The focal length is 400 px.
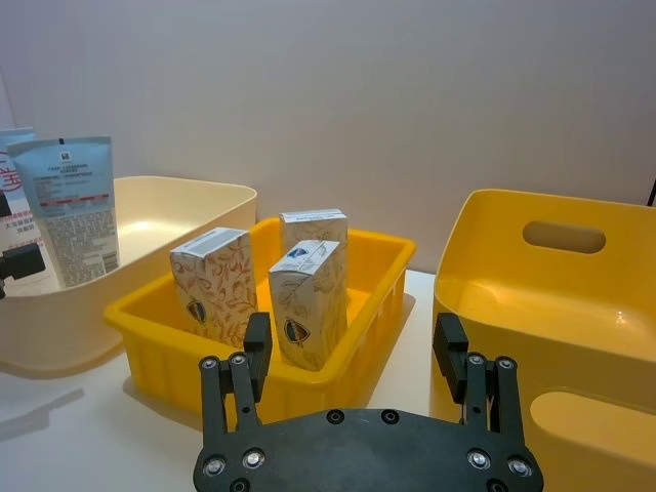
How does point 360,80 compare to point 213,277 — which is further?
point 360,80

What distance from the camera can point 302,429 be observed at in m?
0.117

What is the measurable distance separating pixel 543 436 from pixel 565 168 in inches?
12.24

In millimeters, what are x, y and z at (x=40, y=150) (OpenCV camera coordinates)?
(-243, -80, 334)

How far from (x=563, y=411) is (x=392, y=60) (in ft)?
1.248

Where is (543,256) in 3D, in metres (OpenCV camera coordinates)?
(0.237, 0.012, 0.443)

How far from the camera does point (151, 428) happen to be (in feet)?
0.917

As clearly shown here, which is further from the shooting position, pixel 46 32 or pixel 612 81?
pixel 46 32

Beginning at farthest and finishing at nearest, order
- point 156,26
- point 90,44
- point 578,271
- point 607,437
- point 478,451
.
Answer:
point 90,44 > point 156,26 > point 578,271 > point 607,437 > point 478,451

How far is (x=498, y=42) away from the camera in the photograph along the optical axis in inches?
15.88

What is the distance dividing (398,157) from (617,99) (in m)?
0.222

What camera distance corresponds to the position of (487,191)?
440 millimetres

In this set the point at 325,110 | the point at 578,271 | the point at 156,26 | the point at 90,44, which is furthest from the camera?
the point at 90,44

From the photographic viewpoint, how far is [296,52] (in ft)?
1.596

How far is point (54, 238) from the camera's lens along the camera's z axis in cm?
35.1

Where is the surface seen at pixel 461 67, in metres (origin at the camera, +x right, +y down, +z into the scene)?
(0.140, -0.190, 0.424)

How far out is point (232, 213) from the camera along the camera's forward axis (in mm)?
486

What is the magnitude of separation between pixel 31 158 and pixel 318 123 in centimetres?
30.4

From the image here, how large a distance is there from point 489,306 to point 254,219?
0.313 m

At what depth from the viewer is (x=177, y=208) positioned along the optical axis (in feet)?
2.061

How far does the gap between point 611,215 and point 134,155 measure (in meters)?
0.663

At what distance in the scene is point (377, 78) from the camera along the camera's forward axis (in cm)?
46.1

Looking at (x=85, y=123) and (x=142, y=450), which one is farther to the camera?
(x=85, y=123)
